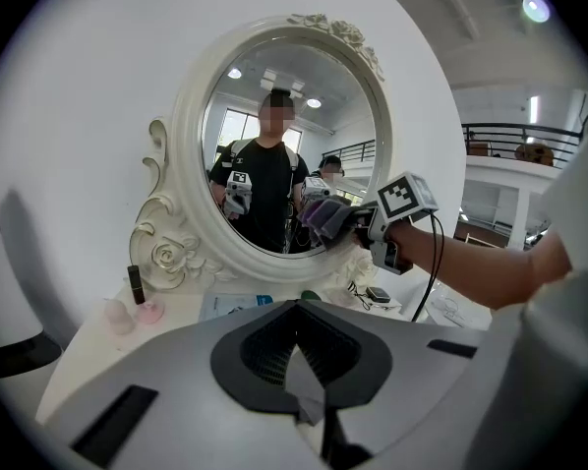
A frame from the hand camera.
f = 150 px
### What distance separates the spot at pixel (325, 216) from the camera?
0.300 m

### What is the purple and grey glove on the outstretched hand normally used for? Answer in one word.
Protection

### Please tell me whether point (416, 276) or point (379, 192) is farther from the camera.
point (416, 276)

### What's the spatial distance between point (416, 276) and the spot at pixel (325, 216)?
0.894 m

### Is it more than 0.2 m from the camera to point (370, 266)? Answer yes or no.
yes

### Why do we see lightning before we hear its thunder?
Light travels much faster through air than sound does.

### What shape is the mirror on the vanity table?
The mirror is a rounded oval.

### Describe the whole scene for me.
A white vanity table with an ornate carved mirror stands against a pale wall, with a few small items on its top. A gloved hand wearing a device with black-and-white square markers reaches in from the right, and the mirror reflects a person in a black T-shirt. An upper level with a dark railing is visible in the background on the right.

